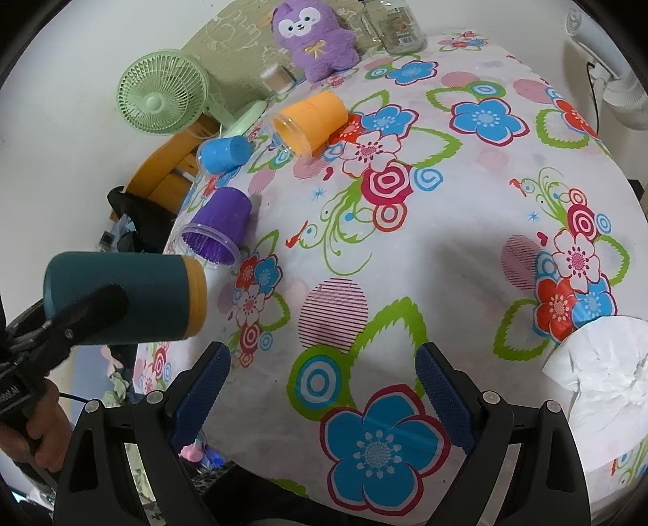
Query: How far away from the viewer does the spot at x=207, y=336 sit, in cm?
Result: Somewhere near 25.9 centimetres.
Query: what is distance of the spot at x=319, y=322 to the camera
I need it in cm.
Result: Its depth is about 18.5 centimetres.
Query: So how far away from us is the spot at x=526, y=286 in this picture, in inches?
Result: I'd say 4.4 inches.
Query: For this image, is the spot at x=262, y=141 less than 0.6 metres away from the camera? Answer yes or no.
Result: Yes.
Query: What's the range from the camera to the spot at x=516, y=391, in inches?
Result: 3.8 inches from the camera.
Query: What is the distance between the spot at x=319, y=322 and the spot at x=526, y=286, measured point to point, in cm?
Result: 14.7 centimetres or so.
